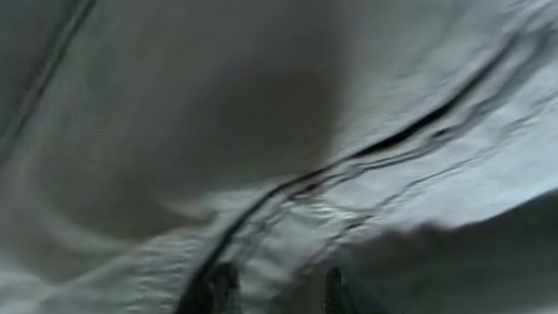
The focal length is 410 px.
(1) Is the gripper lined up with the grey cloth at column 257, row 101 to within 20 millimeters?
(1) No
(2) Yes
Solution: 1
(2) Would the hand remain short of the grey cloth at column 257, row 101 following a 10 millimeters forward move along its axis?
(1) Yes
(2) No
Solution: 1
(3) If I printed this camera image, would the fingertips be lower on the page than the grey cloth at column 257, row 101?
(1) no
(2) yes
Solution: 2
